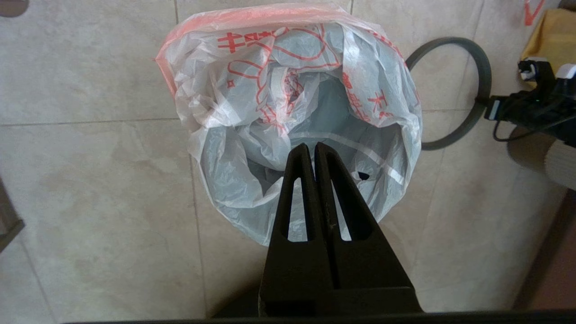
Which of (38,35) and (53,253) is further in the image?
(53,253)

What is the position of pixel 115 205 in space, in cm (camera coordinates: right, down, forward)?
(-33.3, 7.7, 56.1)

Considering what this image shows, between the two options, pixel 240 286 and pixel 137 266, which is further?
pixel 240 286

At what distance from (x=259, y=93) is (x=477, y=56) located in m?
0.599

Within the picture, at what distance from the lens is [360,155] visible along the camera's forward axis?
15.60 inches

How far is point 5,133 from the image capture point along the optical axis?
0.469 metres

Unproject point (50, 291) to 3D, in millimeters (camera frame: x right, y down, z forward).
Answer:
(-490, 259, 595)

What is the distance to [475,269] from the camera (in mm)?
978

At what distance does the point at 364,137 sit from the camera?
41.0cm

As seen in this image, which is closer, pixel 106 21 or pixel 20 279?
pixel 106 21

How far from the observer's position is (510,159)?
2.646 feet

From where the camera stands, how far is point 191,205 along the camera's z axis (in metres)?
0.601

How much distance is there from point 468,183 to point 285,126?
0.669 metres

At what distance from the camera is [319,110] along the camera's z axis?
1.404ft

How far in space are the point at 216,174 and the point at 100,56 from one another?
1.132 ft

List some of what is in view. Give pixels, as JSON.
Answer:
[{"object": "hoop", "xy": [484, 68]}]

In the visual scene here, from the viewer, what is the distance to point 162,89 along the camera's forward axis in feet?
1.651

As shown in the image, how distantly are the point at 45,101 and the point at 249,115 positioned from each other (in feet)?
1.321
